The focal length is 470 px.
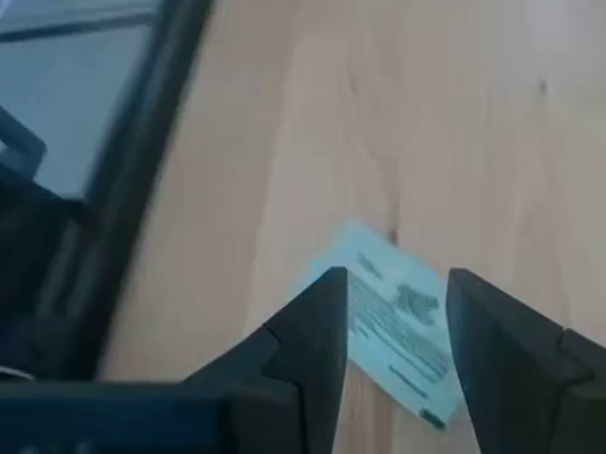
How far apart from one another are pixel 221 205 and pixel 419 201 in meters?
0.072

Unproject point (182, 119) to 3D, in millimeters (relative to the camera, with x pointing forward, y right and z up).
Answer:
(207, -51, 46)

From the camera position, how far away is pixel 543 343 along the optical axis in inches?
2.57

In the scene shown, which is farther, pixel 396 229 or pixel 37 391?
pixel 396 229

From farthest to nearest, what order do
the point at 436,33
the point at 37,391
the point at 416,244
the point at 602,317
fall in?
the point at 436,33 → the point at 416,244 → the point at 602,317 → the point at 37,391

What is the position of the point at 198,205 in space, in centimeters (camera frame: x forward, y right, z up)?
(18.0, -3.8, 0.8)

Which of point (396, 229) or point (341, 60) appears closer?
point (396, 229)

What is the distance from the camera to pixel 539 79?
159 mm

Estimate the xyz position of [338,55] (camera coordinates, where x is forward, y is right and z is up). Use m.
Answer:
(0.195, 0.015, 0.072)

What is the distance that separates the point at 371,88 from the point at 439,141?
0.038m

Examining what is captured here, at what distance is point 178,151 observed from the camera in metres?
0.198

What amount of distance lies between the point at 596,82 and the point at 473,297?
0.374ft

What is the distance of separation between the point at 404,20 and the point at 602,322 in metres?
0.142

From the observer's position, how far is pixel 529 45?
0.550ft

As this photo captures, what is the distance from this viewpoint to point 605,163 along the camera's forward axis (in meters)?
0.136

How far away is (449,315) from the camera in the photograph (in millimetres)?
104

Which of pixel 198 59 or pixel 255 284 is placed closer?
pixel 255 284

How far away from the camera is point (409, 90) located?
175 millimetres

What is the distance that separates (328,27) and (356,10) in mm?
15

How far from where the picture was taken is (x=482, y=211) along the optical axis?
0.142 meters

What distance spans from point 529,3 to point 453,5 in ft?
0.100

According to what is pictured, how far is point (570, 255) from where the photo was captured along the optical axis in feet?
0.416

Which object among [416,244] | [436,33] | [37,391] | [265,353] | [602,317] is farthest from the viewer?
[436,33]
